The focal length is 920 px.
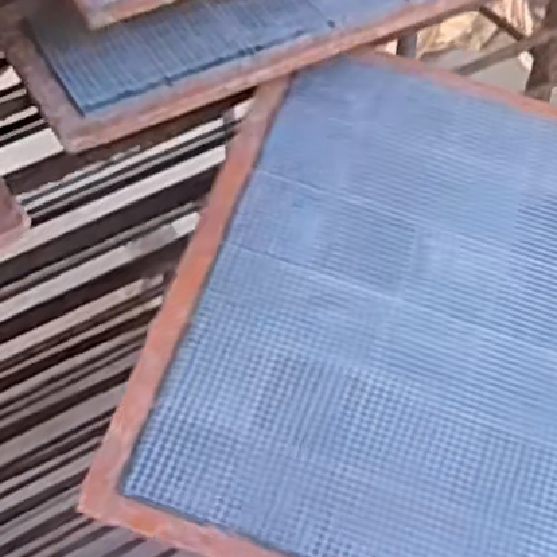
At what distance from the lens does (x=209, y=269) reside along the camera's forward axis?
1.722 ft

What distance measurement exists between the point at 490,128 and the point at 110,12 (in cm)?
24.0

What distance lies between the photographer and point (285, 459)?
0.47 meters

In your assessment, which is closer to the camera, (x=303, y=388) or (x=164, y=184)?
(x=303, y=388)

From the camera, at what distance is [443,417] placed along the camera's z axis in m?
0.48

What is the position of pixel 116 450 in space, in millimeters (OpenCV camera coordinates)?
(-84, 89, 473)

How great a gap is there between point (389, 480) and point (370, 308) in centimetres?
9.8

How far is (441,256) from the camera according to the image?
53.3 cm

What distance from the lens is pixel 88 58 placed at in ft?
1.80

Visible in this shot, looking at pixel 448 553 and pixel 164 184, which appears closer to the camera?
pixel 448 553

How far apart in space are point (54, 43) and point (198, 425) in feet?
0.81

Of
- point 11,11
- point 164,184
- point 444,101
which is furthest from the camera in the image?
point 164,184

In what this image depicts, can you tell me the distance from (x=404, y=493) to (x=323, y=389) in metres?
0.07

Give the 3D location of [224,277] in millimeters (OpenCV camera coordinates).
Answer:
(-31, 0, 522)

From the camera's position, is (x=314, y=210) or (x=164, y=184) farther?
(x=164, y=184)

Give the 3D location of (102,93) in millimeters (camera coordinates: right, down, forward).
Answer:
(-98, -103, 524)

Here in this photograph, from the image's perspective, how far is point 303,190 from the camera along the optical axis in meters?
0.55

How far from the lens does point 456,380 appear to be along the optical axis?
0.50 meters

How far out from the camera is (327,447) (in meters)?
0.47

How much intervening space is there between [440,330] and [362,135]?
134 millimetres

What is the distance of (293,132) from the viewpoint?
0.57 m

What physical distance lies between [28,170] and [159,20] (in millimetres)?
164

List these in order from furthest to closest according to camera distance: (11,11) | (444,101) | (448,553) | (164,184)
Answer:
(164,184)
(444,101)
(11,11)
(448,553)
